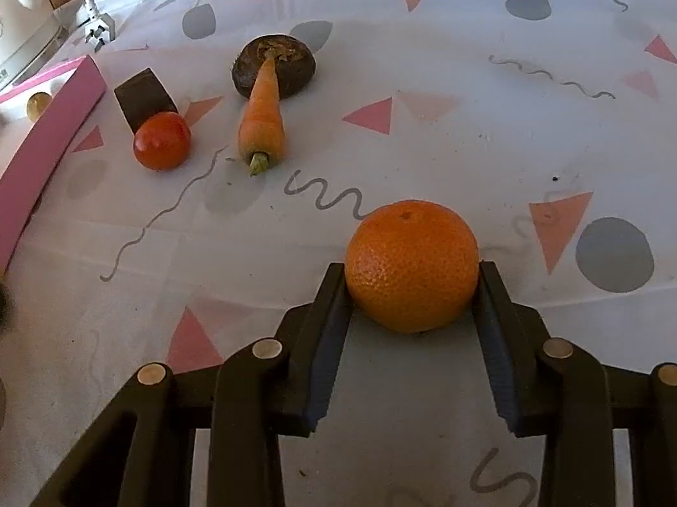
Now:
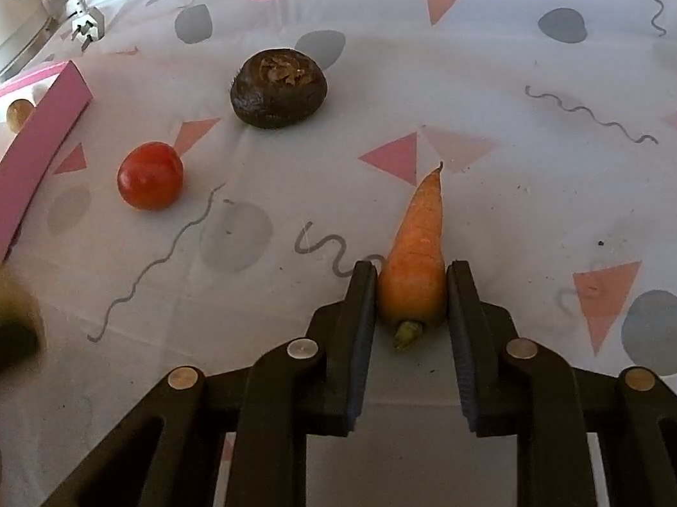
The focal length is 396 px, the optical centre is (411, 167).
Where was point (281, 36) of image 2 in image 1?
[276, 27]
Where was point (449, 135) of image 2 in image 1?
[420, 97]
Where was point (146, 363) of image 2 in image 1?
[150, 293]
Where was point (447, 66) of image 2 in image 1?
[421, 43]
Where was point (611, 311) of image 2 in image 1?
[564, 235]
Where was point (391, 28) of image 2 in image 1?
[372, 16]
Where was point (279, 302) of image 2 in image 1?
[269, 233]
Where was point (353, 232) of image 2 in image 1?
[335, 175]
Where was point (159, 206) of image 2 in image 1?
[169, 167]
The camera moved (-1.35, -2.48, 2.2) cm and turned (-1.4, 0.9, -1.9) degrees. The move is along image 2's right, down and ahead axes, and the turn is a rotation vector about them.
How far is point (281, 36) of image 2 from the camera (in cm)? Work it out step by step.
In image 1: (276, 27)
Lens distortion: too large to triangulate
Depth by eye: about 21.4 cm
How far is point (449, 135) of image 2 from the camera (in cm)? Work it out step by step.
In image 1: (420, 97)
Lens distortion: small
Without the rotation = (420, 97) rotated by (1.4, -0.9, 1.9) degrees = (416, 87)
Shift in y = 87 - 135 = -48 px
Pixels from centre = 87 - 167 = -80 px
Depth = (focal length * move down - pixels from centre * move ahead) / shift = (396 * (-2.48) - (-80) * 2.2) / (-48) = (-982.08 - (-176)) / (-48) = -806.08 / (-48) = 16.8 cm
